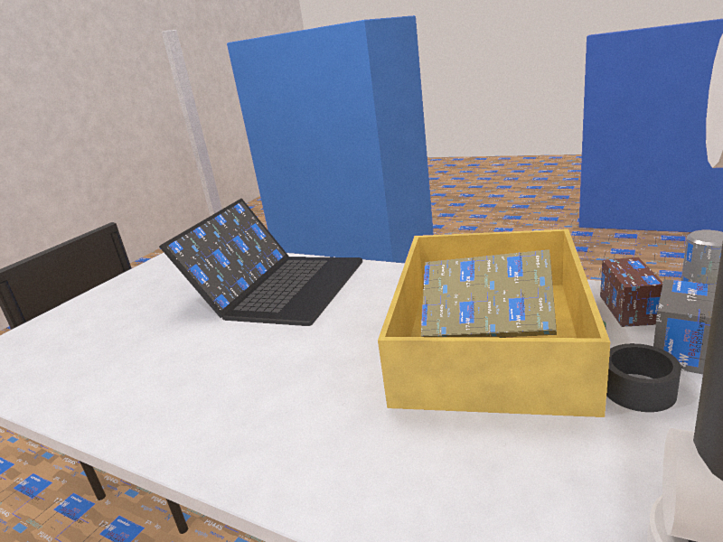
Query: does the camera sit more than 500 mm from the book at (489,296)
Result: yes
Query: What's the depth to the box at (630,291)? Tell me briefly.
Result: 853 mm, roughly.
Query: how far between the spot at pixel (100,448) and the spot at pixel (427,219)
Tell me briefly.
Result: Around 1905 mm.
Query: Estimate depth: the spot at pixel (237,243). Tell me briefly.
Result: The spot at pixel (237,243) sits about 1239 mm away.
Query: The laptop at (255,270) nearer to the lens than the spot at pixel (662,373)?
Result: no
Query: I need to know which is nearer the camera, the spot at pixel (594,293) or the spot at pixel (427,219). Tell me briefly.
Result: Looks like the spot at pixel (594,293).
